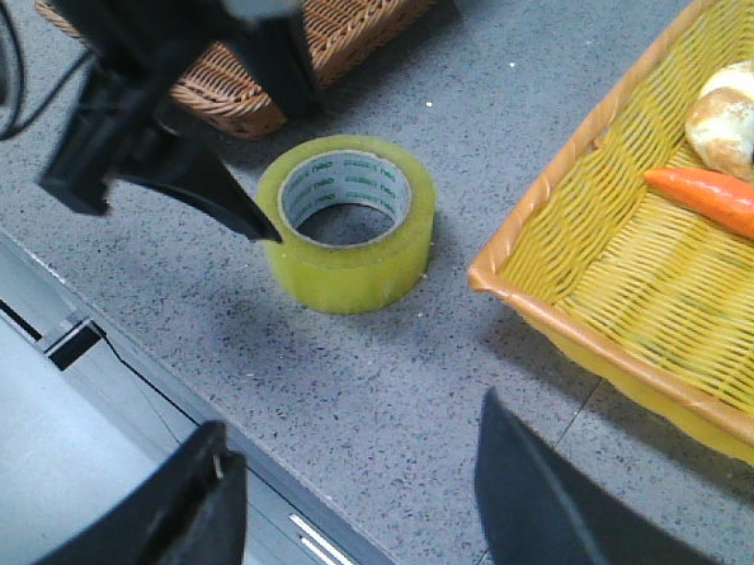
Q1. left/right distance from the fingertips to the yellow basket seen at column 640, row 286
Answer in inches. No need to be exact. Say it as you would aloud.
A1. Right by seven inches

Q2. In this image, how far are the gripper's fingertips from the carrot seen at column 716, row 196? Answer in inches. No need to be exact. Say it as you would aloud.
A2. Fourteen inches

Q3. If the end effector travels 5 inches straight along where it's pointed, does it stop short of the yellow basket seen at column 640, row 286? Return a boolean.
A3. True

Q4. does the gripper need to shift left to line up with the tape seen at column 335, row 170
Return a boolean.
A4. True

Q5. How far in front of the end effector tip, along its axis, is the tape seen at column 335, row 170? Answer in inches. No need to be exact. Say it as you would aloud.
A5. Thirteen inches

